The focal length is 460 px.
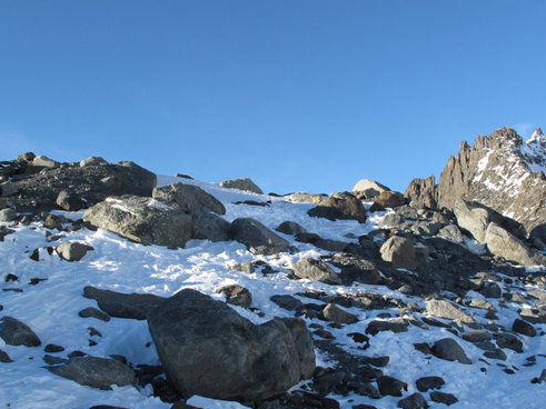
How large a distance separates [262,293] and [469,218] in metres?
15.5

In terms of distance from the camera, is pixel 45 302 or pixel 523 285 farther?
pixel 523 285

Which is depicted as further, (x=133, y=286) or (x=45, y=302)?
(x=133, y=286)

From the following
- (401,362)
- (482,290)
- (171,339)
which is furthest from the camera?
(482,290)

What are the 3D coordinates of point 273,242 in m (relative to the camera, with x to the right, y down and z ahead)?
(0.02, 1.59, 18.68)

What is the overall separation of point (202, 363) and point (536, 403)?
6.97 metres

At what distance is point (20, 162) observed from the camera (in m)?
25.5

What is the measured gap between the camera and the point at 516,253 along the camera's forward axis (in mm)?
21057

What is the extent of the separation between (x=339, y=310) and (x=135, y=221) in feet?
29.3

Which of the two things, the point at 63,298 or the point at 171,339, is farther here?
the point at 63,298

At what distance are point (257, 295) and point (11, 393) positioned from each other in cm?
754

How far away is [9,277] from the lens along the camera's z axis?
13289 mm

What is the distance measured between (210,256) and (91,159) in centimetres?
1180

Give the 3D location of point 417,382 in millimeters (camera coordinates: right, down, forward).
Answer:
(3289, 4058, 10085)

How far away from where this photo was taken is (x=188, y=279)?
587 inches

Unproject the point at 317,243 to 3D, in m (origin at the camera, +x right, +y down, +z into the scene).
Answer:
(1.98, 1.76, 20.00)

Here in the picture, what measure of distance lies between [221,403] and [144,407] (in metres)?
1.36

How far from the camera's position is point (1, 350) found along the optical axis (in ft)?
30.1

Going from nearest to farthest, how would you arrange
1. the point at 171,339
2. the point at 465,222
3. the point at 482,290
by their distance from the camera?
the point at 171,339, the point at 482,290, the point at 465,222

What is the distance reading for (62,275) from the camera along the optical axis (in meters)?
14.1

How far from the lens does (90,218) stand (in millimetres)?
18285

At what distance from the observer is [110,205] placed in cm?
1855

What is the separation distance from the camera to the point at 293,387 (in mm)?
9447
